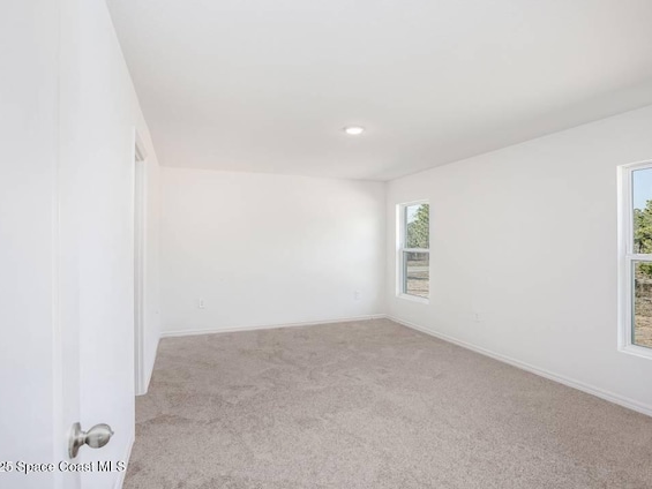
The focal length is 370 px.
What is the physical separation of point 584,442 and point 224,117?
3.44 m

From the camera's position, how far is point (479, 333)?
420 cm

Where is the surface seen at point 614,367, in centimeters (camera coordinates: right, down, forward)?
(232, 99, 286)

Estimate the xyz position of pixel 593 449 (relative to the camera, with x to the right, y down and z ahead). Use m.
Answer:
(1.65, 1.26, 2.20)

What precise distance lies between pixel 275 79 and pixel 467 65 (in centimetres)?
114

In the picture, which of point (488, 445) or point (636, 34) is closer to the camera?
point (636, 34)

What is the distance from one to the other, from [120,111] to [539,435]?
321cm

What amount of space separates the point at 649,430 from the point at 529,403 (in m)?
0.73

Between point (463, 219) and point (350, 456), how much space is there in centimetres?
317

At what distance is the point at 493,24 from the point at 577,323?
267 centimetres

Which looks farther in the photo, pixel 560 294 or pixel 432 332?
pixel 432 332

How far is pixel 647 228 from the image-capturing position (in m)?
2.78

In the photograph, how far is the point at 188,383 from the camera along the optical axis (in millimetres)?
3327

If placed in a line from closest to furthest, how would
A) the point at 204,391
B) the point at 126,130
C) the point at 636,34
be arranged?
1. the point at 636,34
2. the point at 126,130
3. the point at 204,391

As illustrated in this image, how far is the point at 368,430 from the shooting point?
2.47 metres

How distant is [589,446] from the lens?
2223 millimetres

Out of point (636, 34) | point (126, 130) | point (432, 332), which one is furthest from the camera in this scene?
point (432, 332)

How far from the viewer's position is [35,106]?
0.56 meters

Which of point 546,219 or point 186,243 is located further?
point 186,243

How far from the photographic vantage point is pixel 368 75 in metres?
2.21

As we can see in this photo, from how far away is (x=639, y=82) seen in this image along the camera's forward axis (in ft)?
7.39

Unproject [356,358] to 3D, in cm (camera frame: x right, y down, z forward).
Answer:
(33, 126, 403)

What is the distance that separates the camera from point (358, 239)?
6005mm
